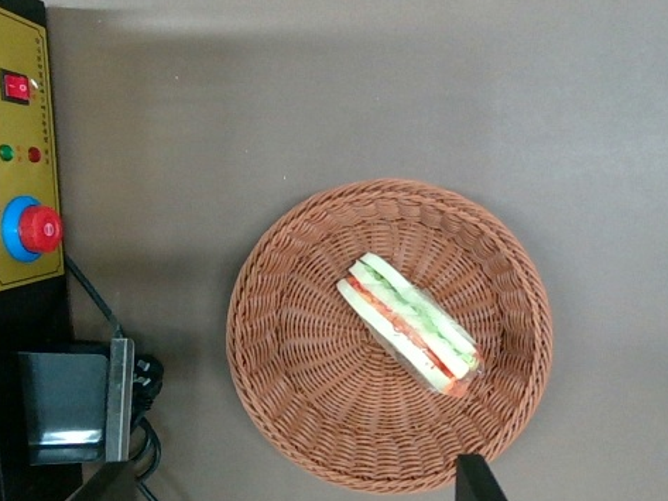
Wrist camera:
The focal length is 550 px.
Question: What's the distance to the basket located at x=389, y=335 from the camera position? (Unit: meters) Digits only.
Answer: 0.448

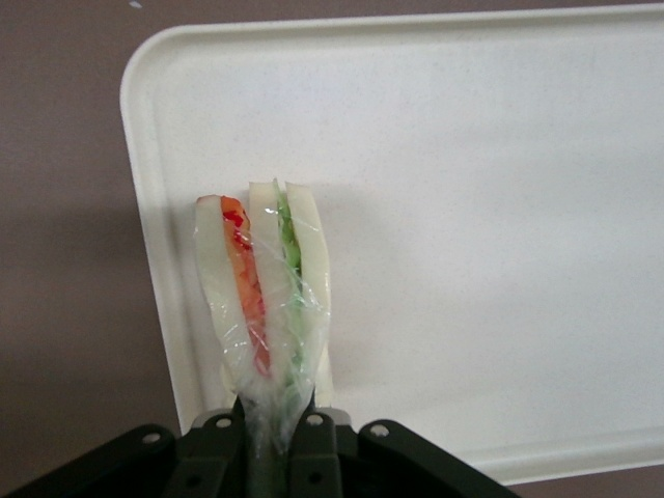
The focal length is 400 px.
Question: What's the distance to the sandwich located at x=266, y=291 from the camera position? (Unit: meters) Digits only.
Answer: 0.140

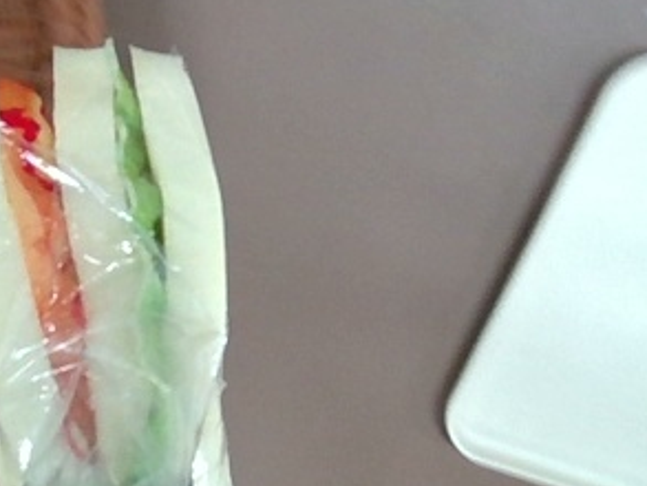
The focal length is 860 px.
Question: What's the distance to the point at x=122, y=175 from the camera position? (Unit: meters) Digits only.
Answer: 0.144

